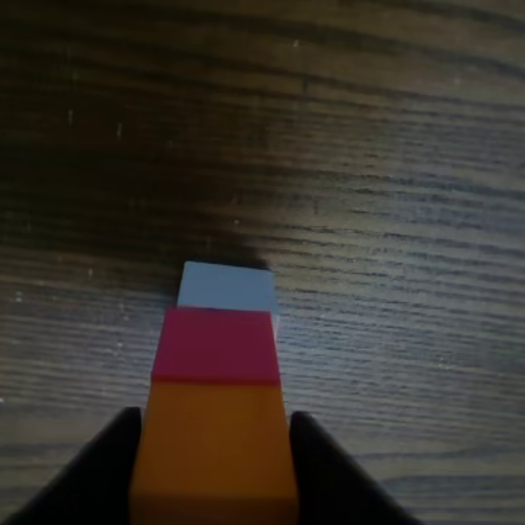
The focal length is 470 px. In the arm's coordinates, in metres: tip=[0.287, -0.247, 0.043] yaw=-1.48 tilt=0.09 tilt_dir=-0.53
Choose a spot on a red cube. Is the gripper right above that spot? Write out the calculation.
Red cube: at (216, 347)
Spot straight below the gripper: (211, 312)
Offset right in the picture ≈ 0.001 m
Offset up in the picture ≈ 0.014 m (as if seen from straight overhead; perspective puts the point's pixel below the landing spot)
Picture right, in the arm's axes = (cos(yaw), sin(yaw)) = (cos(-1.48), sin(-1.48)) = (0.091, -0.996)
Picture up, in the arm's axes = (-sin(yaw), cos(yaw)) = (0.996, 0.091)
Move = offset right · picture right + offset up · picture up = 0.001 · (0.091, -0.996) + 0.014 · (0.996, 0.091) = (0.014, 0.000) m
Goal = tip + move = (0.287, -0.247) + (0.014, 0.000) = (0.301, -0.247) m
Distance to move = √(0.014² + 0.000²) = 0.014 m
Lined up (within 0.02 m)? 0.014 < 0.02, so yes
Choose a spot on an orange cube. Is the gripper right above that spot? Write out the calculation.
Orange cube: at (216, 474)
Spot straight below the gripper: (211, 312)
Offset right in the picture ≈ 0.001 m
Offset up in the picture ≈ 0.012 m (as if seen from straight overhead; perspective puts the point's pixel below the landing spot)
Picture right, in the arm's axes = (cos(yaw), sin(yaw)) = (cos(-1.48), sin(-1.48)) = (0.091, -0.996)
Picture up, in the arm's axes = (-sin(yaw), cos(yaw)) = (0.996, 0.091)
Move = offset right · picture right + offset up · picture up = 0.001 · (0.091, -0.996) + 0.012 · (0.996, 0.091) = (0.012, 0.000) m
Goal = tip + move = (0.287, -0.247) + (0.012, 0.000) = (0.299, -0.247) m
Distance to move = √(0.012² + 0.000²) = 0.012 m
Lined up (within 0.02 m)? 0.012 < 0.02, so yes
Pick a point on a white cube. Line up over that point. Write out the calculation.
White cube: at (226, 286)
Spot straight below the gripper: (211, 312)
Offset right in the picture ≈ 0.004 m
Offset up in the picture ≈ 0.014 m
Picture right, in the arm's axes = (cos(yaw), sin(yaw)) = (cos(-1.48), sin(-1.48)) = (0.091, -0.996)
Picture up, in the arm's axes = (-sin(yaw), cos(yaw)) = (0.996, 0.091)
Move = offset right · picture right + offset up · picture up = 0.004 · (0.091, -0.996) + 0.014 · (0.996, 0.091) = (0.014, -0.003) m
Goal = tip + move = (0.287, -0.247) + (0.014, -0.003) = (0.301, -0.250) m
Distance to move = √(0.014² + (-0.003)²) = 0.014 m
Lined up already (within 0.02 m)? 0.014 < 0.02, so yes
